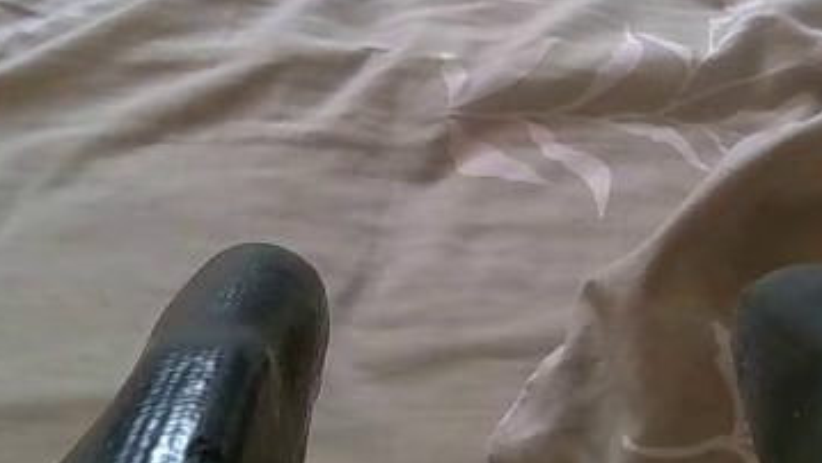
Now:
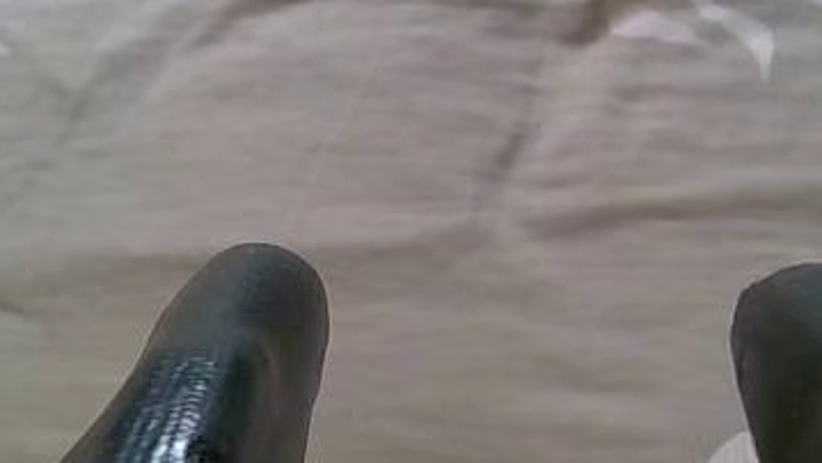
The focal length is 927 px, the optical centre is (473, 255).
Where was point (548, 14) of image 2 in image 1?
[395, 154]
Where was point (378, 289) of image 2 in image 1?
hidden
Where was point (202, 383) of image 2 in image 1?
on the gripper
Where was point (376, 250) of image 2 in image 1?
hidden
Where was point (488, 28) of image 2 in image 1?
[336, 169]
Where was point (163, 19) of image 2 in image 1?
[15, 162]
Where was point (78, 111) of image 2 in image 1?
out of view
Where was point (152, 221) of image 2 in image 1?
out of view
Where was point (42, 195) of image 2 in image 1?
out of view
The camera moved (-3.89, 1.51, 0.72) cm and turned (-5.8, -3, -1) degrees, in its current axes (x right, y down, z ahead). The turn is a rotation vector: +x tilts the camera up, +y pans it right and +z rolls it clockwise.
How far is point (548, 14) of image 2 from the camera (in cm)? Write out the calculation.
Match in image 1: (395, 154)
Lens distortion: small
Corrected for the turn = (395, 154) rotated by (5.8, 3, 1) degrees = (445, 57)
Shift in x = 445 - 548 = -103 px
Pixels from centre = 445 - 473 = -28 px
Depth = (focal length × move right - pixels from centre × move ahead) / shift = (927 × (-3.89) - (-28) × 0.72) / (-103) = (-3606.03 - (-20.16)) / (-103) = -3585.87 / (-103) = 34.8 cm
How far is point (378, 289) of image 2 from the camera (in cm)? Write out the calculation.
Match in image 1: hidden, so can't triangulate
Estimated depth ≈ 29.3 cm
